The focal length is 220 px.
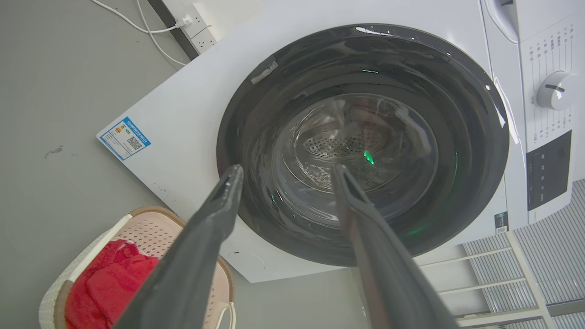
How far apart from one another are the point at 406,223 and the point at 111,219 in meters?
0.635

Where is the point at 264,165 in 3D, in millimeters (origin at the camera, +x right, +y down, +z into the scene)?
(-51, 17, 443)

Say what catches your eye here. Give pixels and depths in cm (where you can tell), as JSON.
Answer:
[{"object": "basket", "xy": [150, 228], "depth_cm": 46.5}, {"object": "white slatted rack", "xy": [525, 273]}]

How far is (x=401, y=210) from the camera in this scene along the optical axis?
1.514 ft

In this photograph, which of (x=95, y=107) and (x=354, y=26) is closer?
(x=354, y=26)

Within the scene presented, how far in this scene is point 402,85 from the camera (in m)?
0.328

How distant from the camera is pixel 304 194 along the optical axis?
51.4 cm

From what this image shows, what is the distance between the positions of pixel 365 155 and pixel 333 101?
0.149 meters

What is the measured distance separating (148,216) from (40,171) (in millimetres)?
224

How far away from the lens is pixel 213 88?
0.384m

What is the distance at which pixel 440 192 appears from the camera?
16.16 inches

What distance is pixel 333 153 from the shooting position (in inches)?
18.66

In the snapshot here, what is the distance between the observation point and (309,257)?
532 millimetres

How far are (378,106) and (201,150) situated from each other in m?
0.348

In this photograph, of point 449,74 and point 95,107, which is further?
point 95,107

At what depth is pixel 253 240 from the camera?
604 mm

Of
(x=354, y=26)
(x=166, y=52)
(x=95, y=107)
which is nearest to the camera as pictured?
(x=354, y=26)

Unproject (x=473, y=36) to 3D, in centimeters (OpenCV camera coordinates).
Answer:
(25.4, -16.8, 29.9)
